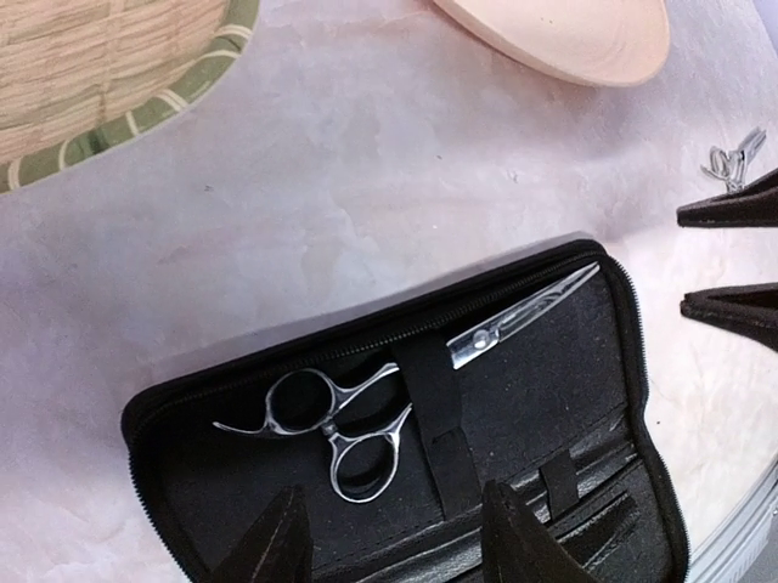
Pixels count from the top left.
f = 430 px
In the camera image, with column numbers increasing leftward, does the scissors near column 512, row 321 have a smaller or larger column number than the gripper?
Answer: Smaller.
For someone behind the camera facing the same way, is the scissors on their left-hand side?
Answer: No.
To move the woven bamboo tray near column 95, row 72 toward the middle of the image, do I slide it left or right?
Answer: Right.
